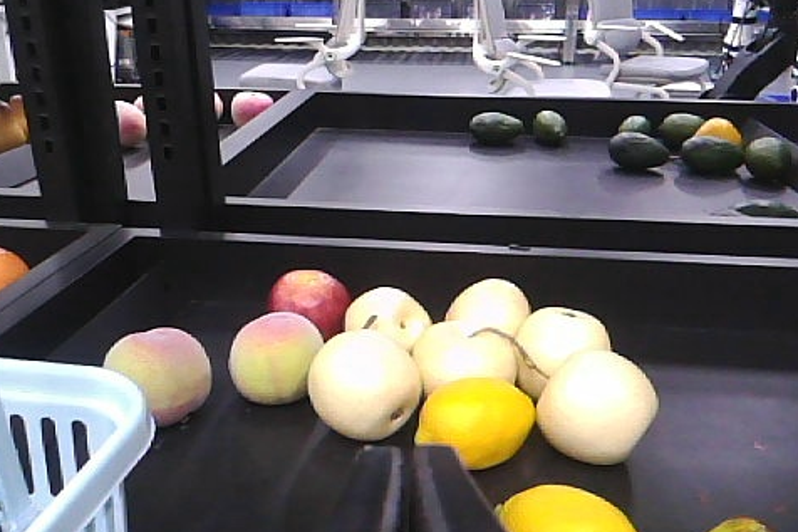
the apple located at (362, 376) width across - 8.2 cm
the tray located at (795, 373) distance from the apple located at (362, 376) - 39.9 cm
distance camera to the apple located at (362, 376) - 60.2 cm
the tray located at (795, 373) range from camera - 73.6 cm
